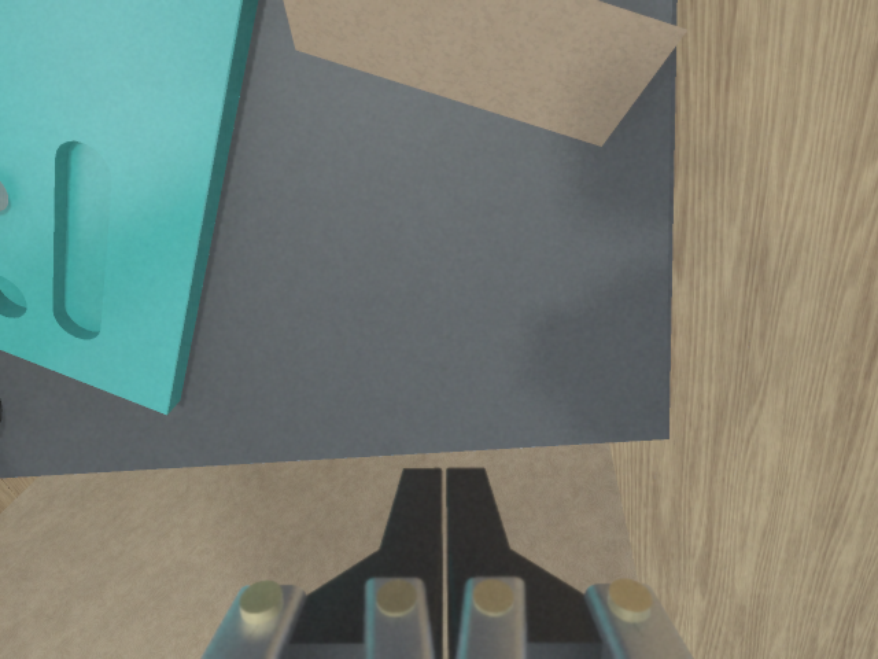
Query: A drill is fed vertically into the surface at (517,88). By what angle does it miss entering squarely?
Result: around 46°
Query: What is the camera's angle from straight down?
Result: around 32°
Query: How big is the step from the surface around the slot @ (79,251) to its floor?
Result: around 0.7 centimeters
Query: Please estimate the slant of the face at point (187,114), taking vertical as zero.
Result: around 90°
